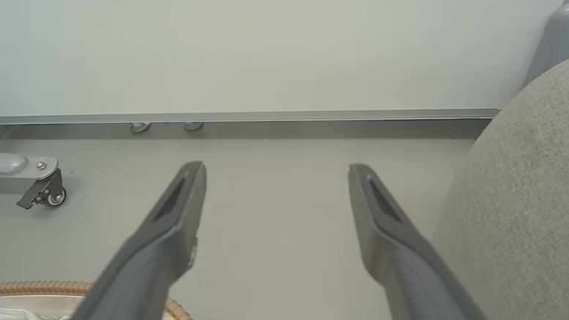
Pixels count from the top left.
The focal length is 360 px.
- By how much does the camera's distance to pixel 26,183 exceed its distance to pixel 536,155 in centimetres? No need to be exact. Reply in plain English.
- Roughly 43 cm.
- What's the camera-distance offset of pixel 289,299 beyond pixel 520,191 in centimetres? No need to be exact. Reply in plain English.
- It's 24 cm farther away.
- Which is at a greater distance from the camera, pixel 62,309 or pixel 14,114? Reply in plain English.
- It would be pixel 14,114.
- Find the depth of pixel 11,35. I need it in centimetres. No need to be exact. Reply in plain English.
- Its depth is about 51 cm.
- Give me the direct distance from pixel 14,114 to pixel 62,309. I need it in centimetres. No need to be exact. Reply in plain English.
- Roughly 48 cm in a straight line.
